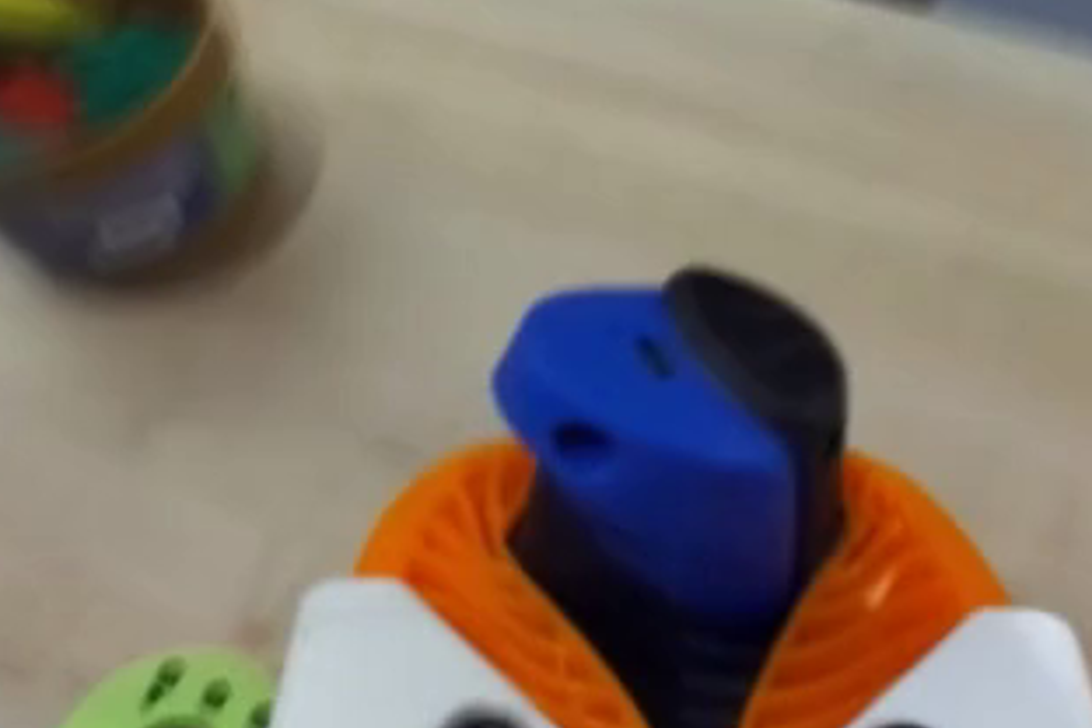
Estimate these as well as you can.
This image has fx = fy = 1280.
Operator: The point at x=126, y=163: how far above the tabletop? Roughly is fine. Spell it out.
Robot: eighty millimetres
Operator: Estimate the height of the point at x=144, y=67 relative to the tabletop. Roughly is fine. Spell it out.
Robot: seventy millimetres
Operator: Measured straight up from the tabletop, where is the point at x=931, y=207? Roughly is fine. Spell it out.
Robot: zero millimetres
